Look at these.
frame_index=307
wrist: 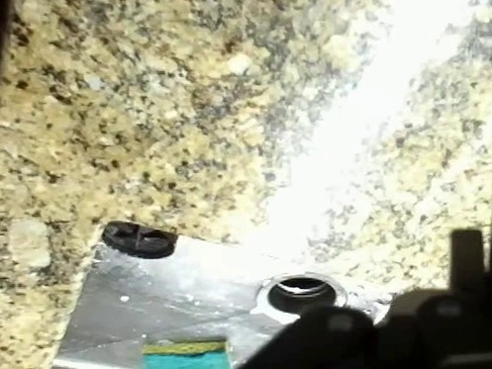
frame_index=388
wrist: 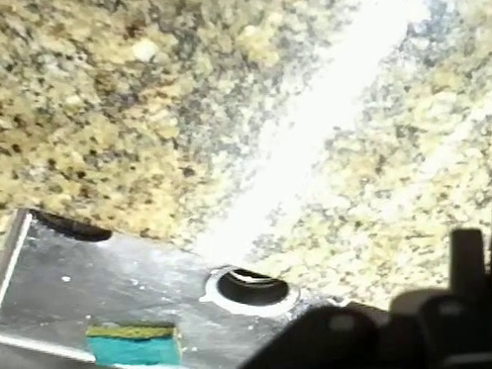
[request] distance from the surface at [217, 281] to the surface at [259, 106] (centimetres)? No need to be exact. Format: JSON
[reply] {"estimate_cm": 49}
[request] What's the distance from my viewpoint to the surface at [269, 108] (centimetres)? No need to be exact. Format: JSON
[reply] {"estimate_cm": 47}
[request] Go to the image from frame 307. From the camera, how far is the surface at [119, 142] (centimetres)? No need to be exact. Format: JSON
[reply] {"estimate_cm": 54}
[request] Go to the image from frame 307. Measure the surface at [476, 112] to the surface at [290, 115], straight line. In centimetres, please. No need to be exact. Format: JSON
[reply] {"estimate_cm": 13}
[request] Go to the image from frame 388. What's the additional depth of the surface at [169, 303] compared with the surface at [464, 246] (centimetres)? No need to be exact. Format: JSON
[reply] {"estimate_cm": 82}
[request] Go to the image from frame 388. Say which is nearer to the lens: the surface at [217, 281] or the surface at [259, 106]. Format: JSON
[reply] {"estimate": "surface at [259, 106]"}
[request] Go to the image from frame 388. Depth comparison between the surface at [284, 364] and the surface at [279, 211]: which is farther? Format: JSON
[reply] {"estimate": "surface at [279, 211]"}
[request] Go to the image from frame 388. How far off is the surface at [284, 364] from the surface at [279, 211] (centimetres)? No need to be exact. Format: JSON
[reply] {"estimate_cm": 44}
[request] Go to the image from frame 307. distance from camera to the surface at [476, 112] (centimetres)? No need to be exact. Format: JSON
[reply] {"estimate_cm": 49}
